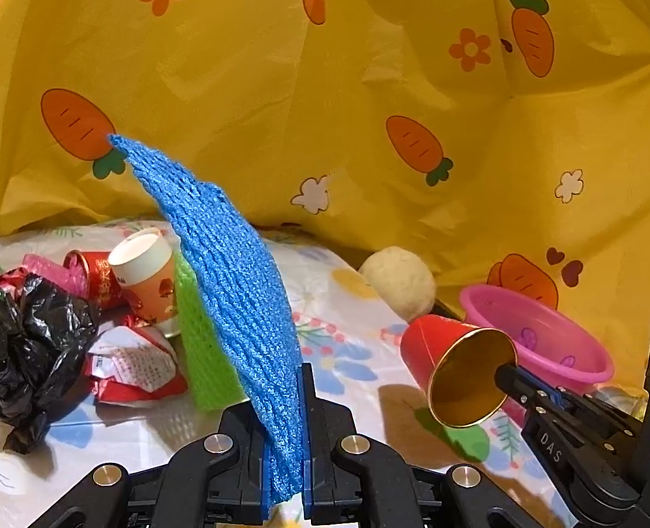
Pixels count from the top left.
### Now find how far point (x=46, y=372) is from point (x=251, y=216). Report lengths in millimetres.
388

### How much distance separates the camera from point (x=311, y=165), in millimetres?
480

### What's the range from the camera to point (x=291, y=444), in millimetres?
79

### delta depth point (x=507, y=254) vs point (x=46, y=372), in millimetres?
456

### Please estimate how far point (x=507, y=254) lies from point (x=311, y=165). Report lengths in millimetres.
412

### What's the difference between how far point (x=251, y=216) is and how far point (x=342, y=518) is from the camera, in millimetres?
460

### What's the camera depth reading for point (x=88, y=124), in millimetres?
393

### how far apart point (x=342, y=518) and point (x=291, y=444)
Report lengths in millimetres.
23

